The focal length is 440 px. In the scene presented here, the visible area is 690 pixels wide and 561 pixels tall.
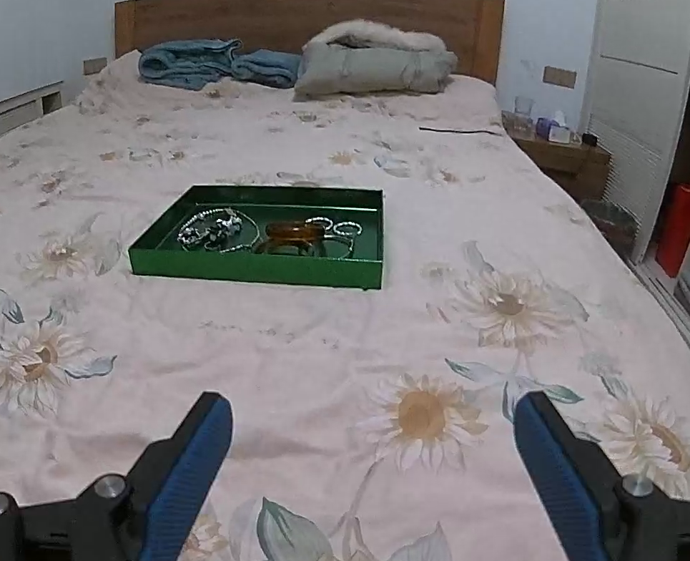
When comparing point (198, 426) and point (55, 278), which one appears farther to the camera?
point (55, 278)

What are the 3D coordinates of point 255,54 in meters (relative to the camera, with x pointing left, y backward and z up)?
(0.377, -1.600, 0.918)

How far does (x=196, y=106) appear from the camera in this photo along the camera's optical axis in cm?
140.5

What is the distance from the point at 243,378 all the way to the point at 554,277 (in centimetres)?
37.9

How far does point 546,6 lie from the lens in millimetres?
1556

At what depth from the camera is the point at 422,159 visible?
0.912m

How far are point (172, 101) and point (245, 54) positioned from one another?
36.3cm

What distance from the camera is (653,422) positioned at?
0.291 meters

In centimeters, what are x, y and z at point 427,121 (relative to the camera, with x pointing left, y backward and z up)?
(-25.4, -129.1, 49.7)

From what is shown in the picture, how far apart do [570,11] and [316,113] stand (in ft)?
4.457

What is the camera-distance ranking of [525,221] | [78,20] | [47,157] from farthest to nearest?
[78,20] → [47,157] → [525,221]

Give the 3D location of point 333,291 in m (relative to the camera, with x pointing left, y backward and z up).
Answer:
(0.012, -0.469, -0.012)

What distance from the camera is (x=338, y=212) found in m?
0.646

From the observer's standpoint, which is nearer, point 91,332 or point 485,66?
point 91,332

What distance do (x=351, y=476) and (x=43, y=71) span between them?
256.8 cm

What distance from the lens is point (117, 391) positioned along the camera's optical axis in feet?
1.081

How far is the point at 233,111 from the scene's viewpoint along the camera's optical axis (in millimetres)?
1324

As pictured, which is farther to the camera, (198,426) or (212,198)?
(212,198)

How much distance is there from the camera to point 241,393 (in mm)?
341

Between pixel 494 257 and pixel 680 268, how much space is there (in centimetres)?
114.8

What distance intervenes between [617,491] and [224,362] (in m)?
0.345

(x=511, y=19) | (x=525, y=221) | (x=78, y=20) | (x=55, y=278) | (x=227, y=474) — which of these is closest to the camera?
(x=227, y=474)

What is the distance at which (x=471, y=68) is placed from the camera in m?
1.724
